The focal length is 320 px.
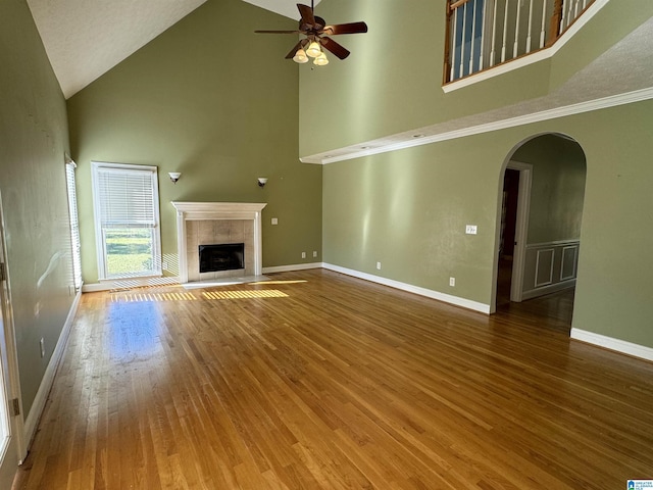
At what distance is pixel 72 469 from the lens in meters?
1.79

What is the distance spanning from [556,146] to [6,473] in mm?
7136

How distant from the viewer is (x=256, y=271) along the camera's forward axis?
7.05m

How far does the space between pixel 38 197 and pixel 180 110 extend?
3955 mm

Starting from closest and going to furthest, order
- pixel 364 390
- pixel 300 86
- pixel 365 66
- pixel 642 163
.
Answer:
pixel 364 390, pixel 642 163, pixel 365 66, pixel 300 86

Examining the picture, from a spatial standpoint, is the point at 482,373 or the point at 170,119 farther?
the point at 170,119

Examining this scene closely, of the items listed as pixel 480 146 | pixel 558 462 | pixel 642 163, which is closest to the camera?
pixel 558 462

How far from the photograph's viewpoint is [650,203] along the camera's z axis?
3131 millimetres

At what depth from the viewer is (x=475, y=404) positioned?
95.3 inches

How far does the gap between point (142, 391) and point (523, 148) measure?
18.8 ft

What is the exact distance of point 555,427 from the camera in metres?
2.18

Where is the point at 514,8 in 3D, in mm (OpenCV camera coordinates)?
(2595, -3256, 4363)

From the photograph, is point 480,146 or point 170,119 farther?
point 170,119

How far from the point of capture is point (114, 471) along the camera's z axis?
1778 mm

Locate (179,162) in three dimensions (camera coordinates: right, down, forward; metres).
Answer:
(-2.84, -1.58, 6.11)

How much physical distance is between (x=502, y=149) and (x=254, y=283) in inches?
190

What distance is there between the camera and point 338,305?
4.90 metres

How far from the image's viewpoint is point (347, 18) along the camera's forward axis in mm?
5805

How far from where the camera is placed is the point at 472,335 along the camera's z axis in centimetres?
379

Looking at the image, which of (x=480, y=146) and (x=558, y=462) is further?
(x=480, y=146)

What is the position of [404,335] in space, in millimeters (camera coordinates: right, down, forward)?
(930, 1076, 3771)

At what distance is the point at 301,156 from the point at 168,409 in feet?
19.9

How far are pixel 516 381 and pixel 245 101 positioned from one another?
22.0ft
